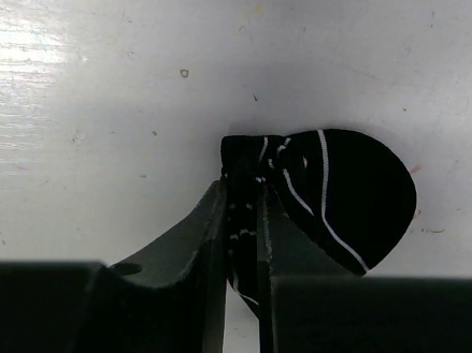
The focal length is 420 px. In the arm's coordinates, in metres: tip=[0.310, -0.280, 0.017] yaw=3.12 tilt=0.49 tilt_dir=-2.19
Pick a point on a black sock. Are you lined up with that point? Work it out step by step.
Black sock: pixel (341, 188)
Spot straight below the gripper: (246, 192)
Offset right in the picture ≈ 0.038 m
Offset up in the picture ≈ -0.006 m
Picture right, in the arm's axes = (cos(yaw), sin(yaw)) = (cos(3.12), sin(3.12)) = (-1.000, 0.022)
Picture up, in the arm's axes = (-sin(yaw), cos(yaw)) = (-0.022, -1.000)
Move = offset right × picture right + offset up × picture up = 0.038 × (-1.000, 0.022) + (-0.006) × (-0.022, -1.000) = (-0.038, 0.007) m
New position = tip + move = (0.310, -0.280) + (-0.038, 0.007) = (0.272, -0.273) m
Length of the move = √((-0.038)² + 0.007²) = 0.039 m
Lined up (within 0.02 m)? 0.039 ≥ 0.02, so no
